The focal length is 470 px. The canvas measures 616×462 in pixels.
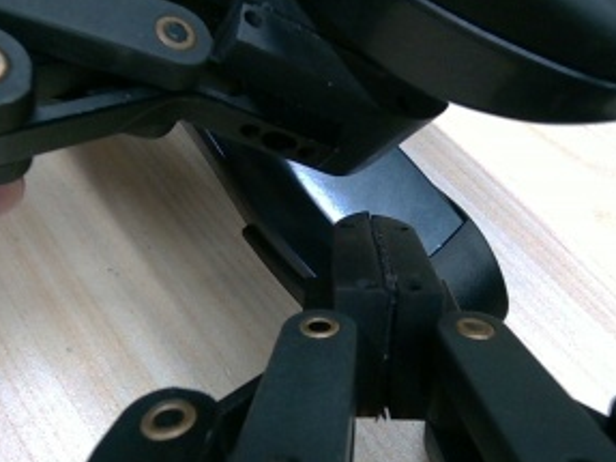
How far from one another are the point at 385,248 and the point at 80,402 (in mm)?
81

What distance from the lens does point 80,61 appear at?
0.215 feet

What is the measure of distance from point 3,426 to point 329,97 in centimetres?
10.3

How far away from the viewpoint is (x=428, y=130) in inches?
6.16

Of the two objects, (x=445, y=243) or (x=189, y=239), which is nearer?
(x=445, y=243)

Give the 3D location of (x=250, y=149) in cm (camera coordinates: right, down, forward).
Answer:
(-1.6, -2.3, 13.0)

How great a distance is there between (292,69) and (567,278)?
0.109 meters

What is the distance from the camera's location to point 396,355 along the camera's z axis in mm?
74

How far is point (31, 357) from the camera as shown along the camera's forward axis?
115 millimetres

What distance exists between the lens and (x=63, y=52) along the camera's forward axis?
0.064 m

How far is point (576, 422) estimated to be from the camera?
0.165ft

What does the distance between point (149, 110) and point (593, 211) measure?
13.9 centimetres

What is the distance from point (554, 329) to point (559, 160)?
0.201 ft

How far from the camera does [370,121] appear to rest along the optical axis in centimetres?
8.1

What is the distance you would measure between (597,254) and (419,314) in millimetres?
99

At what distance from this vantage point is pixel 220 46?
0.076m

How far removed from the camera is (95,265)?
0.415ft

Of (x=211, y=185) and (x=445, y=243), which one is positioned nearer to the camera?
(x=445, y=243)

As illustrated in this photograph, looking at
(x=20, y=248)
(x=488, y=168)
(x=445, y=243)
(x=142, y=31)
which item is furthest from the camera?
(x=488, y=168)

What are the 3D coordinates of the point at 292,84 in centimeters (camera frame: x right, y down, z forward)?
(-0.2, -2.4, 7.6)

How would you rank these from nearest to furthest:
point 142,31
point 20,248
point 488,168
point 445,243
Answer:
point 142,31
point 445,243
point 20,248
point 488,168

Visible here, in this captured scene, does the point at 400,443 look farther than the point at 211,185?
No

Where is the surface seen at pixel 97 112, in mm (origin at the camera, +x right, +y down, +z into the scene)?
(-31, -17, 69)
